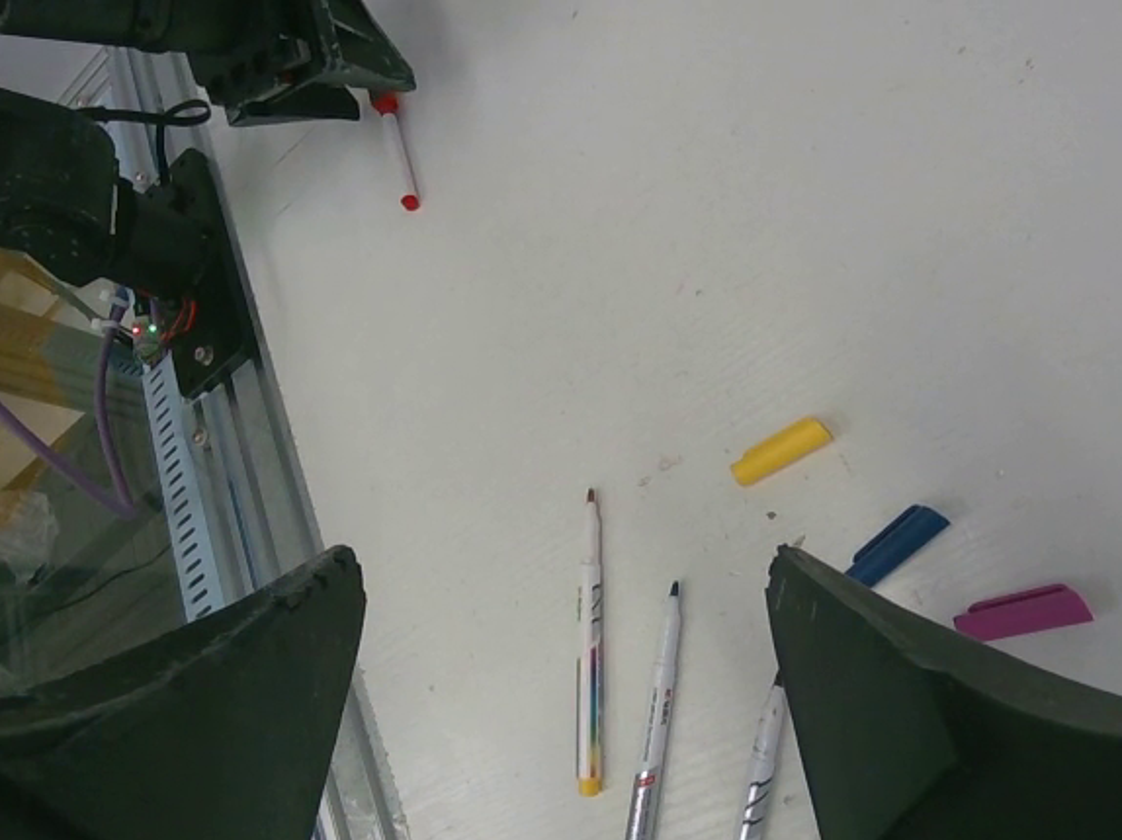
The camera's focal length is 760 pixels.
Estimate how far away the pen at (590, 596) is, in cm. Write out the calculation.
Physical span ≈ 13.6 cm
Edge pixels: (590, 489), (590, 796)
Apparent span = 796 - 489 = 307 px
Depth = focal length * physical span / apparent span = 760 * 13.6 / 307 = 33.7 cm
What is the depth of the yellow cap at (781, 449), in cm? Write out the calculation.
Physical span ≈ 4.0 cm
Edge pixels: (736, 476), (822, 426)
Apparent span = sqrt((822 - 736)^2 + (476 - 426)^2) = 99 px
Depth = focal length * physical span / apparent span = 760 * 4.0 / 99 = 30.7 cm
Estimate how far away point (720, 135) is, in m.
0.364
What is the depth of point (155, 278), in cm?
50.5
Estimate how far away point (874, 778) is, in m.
0.099
